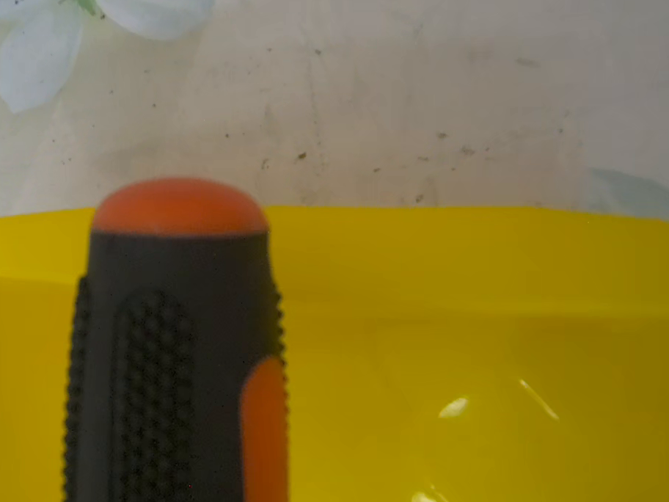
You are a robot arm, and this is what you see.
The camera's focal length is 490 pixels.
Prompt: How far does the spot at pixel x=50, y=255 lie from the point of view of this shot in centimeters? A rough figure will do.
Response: 9

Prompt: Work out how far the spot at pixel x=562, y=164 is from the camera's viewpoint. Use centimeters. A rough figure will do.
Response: 17

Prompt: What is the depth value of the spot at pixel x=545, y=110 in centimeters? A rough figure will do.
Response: 17

